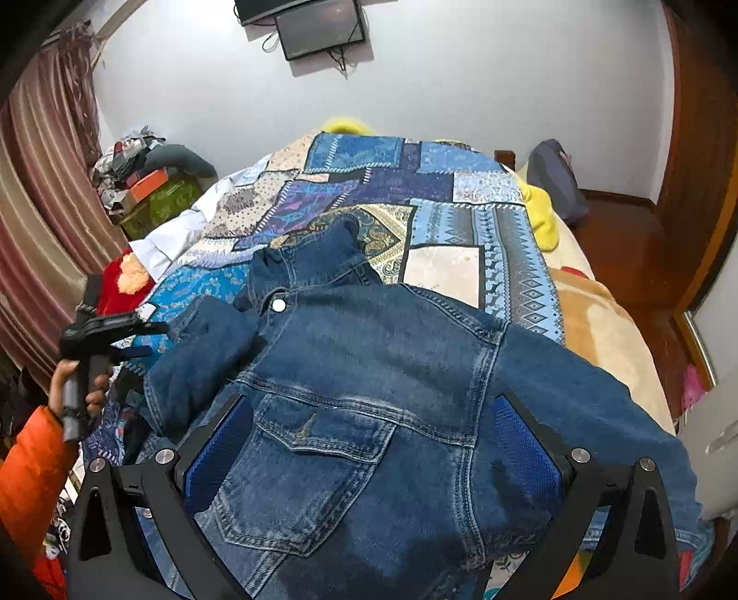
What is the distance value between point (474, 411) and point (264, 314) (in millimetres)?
299

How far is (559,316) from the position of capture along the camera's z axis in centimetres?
23.5

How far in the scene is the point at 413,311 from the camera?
0.921 ft

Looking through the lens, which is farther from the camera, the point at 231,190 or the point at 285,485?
the point at 231,190

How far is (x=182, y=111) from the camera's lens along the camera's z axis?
111.4cm

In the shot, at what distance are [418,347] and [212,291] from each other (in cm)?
42.2

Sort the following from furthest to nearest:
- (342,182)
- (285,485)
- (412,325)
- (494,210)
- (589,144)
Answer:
1. (589,144)
2. (342,182)
3. (494,210)
4. (412,325)
5. (285,485)

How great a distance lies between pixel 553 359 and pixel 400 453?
0.152 meters

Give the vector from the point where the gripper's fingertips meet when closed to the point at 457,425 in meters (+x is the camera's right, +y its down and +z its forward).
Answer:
(0.066, 0.053, 0.073)

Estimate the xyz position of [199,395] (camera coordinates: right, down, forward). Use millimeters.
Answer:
(-190, 93, 261)

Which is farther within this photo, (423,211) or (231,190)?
(231,190)

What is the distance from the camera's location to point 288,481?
18.3cm

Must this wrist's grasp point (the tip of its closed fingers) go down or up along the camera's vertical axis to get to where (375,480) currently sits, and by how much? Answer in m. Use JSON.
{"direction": "down", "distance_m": 0.083}

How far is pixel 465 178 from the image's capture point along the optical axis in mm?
490

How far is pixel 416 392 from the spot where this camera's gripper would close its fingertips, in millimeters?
109

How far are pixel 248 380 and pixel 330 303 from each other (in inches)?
5.06

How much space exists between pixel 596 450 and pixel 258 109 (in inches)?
70.96

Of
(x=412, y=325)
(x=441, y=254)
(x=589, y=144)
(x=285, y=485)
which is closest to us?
(x=285, y=485)

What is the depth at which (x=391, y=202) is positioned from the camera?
0.435 m

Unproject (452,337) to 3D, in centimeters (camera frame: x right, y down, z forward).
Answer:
(7.4, 2.4, 25.3)

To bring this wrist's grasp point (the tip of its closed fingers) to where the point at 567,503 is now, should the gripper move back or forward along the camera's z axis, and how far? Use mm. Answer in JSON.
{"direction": "back", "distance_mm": 84}

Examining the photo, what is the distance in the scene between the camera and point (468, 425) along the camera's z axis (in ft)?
0.654

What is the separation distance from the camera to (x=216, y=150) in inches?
53.57

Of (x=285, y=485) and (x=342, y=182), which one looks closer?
(x=285, y=485)

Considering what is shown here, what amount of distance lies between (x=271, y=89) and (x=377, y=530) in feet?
5.655

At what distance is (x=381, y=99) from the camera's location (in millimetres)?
1156

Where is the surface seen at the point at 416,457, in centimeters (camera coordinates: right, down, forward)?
(3.2, 10.7, 18.7)
